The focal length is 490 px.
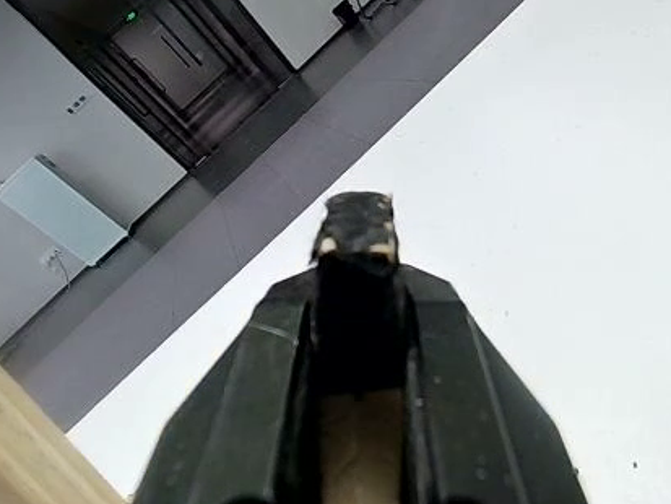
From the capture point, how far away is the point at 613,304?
181 mm

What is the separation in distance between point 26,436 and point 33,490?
0.017 metres

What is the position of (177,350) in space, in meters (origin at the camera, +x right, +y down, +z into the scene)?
(-0.129, 0.081, 0.415)

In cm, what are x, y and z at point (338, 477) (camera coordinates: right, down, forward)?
(0.1, 3.7, 8.1)

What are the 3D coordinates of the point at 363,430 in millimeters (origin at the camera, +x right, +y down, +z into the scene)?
(4, 28, 79)

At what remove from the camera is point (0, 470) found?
0.160m

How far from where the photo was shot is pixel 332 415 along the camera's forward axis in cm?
7.8

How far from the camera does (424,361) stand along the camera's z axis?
0.225ft

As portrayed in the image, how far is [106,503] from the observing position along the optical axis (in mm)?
184

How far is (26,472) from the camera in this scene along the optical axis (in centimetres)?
16.4

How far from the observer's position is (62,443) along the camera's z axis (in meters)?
0.179

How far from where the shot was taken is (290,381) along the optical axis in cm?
6.8

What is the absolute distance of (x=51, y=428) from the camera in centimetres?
17.8
